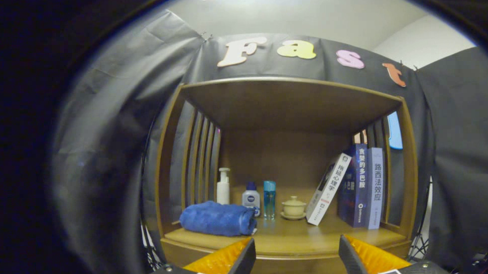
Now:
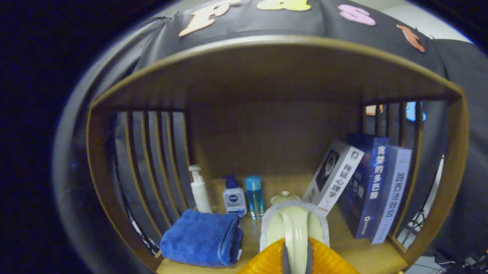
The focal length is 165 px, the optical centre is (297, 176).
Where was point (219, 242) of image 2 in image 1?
[240, 212]
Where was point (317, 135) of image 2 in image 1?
[319, 157]
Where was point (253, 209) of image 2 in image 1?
[265, 211]
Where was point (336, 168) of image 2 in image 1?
[332, 170]
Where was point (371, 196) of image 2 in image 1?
[360, 185]
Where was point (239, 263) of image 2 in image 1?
[253, 236]
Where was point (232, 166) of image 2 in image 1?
[252, 176]
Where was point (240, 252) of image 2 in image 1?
[255, 230]
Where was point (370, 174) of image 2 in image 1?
[357, 168]
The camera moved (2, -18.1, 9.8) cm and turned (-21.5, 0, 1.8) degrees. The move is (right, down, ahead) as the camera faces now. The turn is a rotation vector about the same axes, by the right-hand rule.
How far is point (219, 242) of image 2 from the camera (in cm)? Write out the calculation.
Match in image 1: (240, 212)
Lens distortion: too large to triangulate
Depth by eye ≈ 26.1 cm
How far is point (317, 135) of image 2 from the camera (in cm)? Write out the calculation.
Match in image 1: (319, 157)
Lens distortion: too large to triangulate
Depth by eye ≈ 46.5 cm
